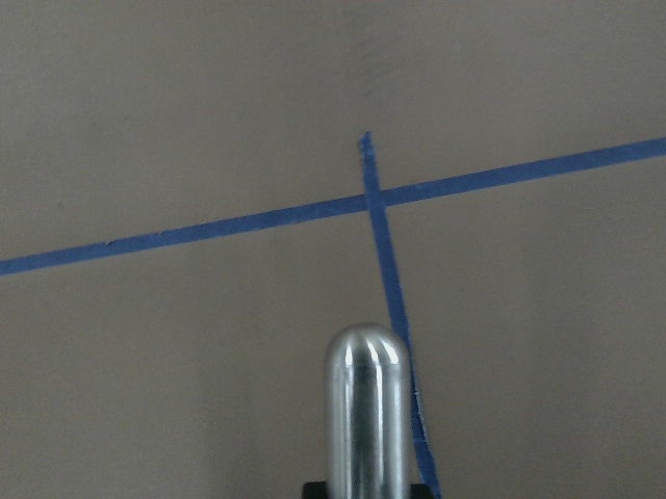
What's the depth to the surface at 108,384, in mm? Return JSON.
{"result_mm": 310}
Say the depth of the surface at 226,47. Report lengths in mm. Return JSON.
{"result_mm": 323}
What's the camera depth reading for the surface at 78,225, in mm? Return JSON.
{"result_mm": 322}
